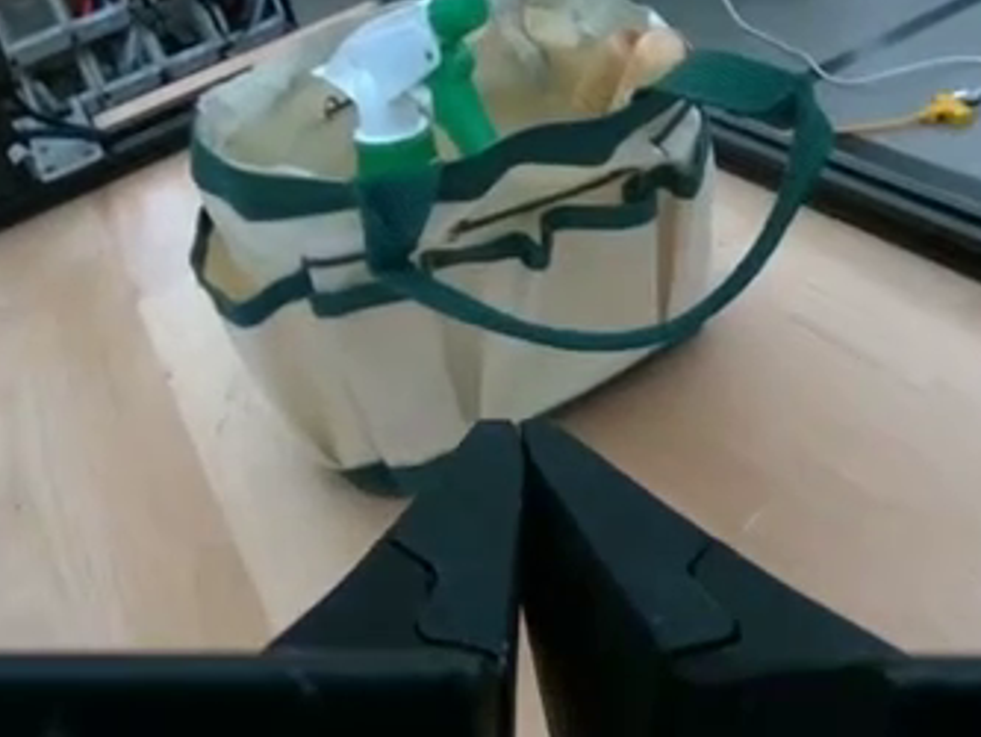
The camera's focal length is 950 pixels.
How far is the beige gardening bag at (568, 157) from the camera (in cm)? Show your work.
Actual size ~ 18.6 cm
Edges: (224, 319), (768, 64)
Apparent size = sqrt((768 - 224)**2 + (319 - 64)**2) = 601 px
Depth = focal length * actual size / apparent size = 950 * 18.6 / 601 = 29.4 cm
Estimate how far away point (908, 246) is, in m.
0.404
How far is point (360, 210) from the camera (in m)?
0.274
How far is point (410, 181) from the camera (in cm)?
26.9
